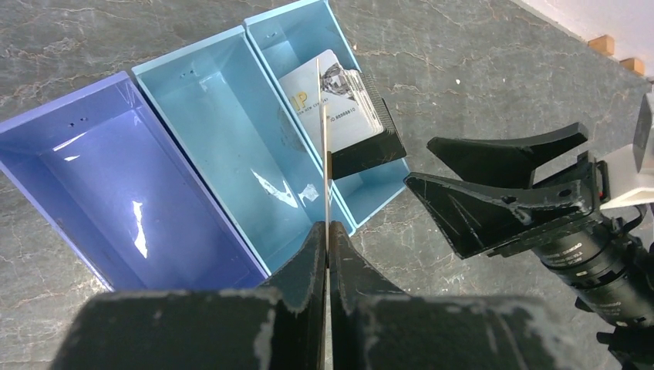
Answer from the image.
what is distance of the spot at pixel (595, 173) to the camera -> 22.0cm
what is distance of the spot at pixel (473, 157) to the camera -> 29.8cm
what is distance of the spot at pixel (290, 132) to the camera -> 24.7cm
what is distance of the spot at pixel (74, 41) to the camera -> 23.5cm
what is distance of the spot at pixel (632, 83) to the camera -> 69.0cm
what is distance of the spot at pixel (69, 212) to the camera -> 19.9cm
